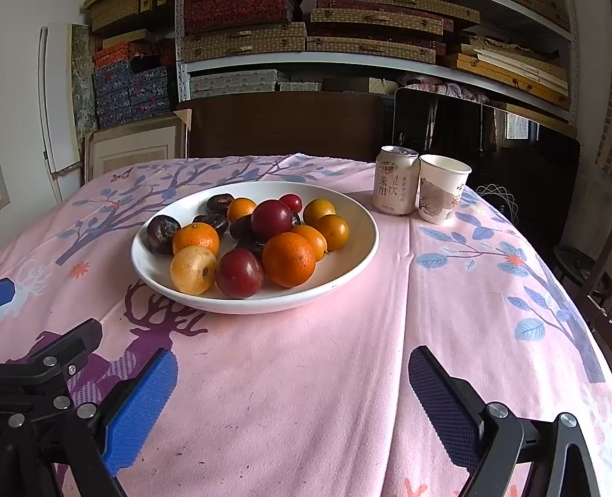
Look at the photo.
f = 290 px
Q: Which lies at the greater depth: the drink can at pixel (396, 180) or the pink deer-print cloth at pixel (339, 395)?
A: drink can
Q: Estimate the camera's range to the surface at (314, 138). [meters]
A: 1.134
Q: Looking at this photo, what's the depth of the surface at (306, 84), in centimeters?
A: 108.7
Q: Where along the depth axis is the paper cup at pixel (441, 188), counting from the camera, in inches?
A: 13.6
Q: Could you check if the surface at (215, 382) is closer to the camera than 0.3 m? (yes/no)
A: yes
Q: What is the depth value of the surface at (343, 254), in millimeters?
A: 292
